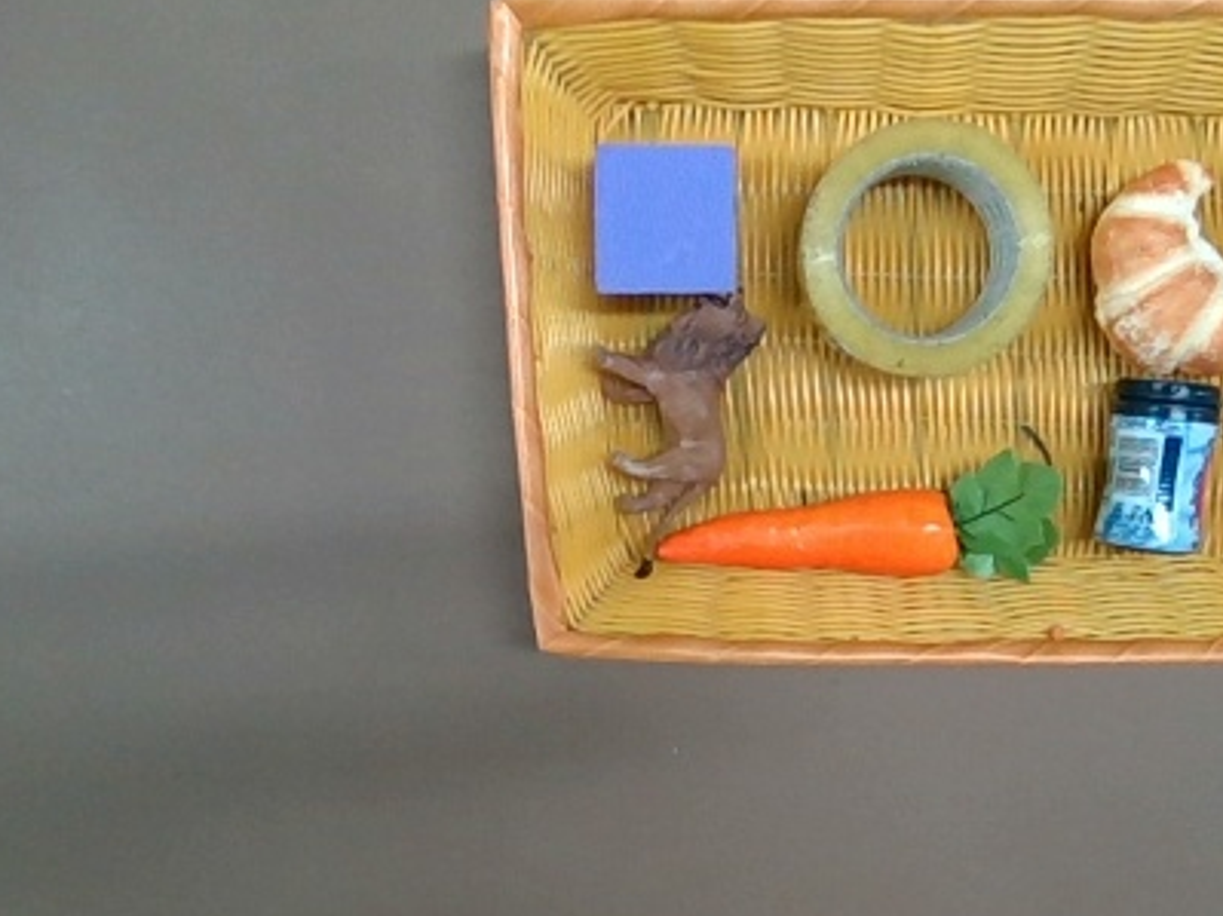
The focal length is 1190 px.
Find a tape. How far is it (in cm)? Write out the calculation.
Position in the image: (960, 154)
Edges: (925, 121), (925, 375)
Size in the image = 375 - 121 = 254 px
True size ≈ 10.9 cm
Depth = focal length × true size / size in the image = 1190 × 10.9 / 254 = 51.1 cm
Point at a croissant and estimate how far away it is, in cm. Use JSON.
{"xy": [1178, 307], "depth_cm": 52.0}
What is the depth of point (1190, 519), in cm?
53.9
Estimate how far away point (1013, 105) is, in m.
0.543
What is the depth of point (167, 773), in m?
0.606
